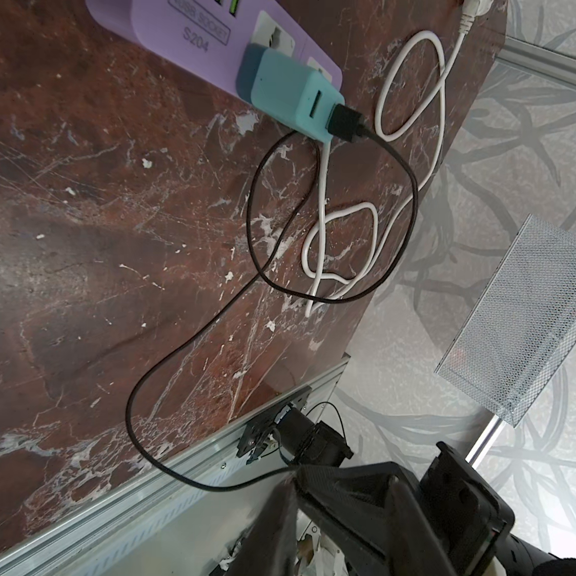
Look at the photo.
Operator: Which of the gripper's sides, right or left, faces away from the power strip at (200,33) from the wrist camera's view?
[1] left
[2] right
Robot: 2
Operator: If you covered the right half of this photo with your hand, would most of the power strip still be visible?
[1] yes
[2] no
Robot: 1
